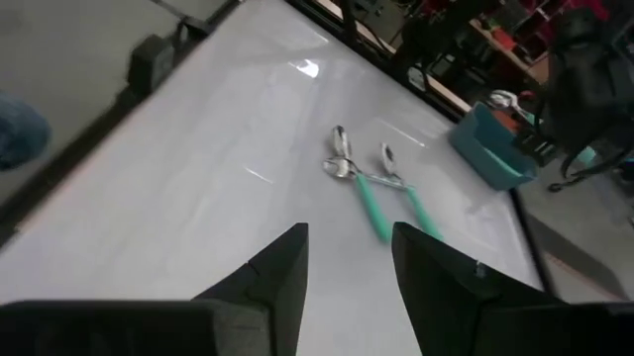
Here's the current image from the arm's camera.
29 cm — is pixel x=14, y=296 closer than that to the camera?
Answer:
yes
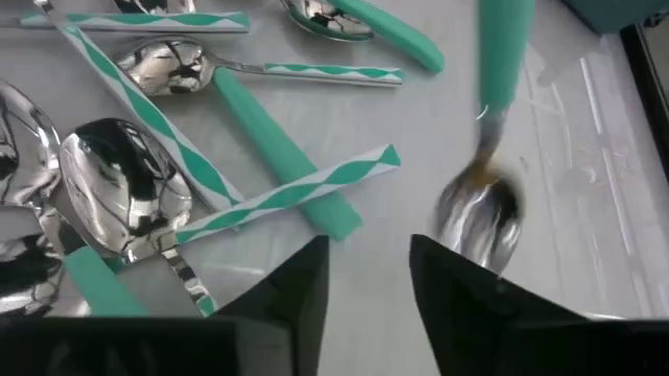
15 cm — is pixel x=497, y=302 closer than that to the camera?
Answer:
yes
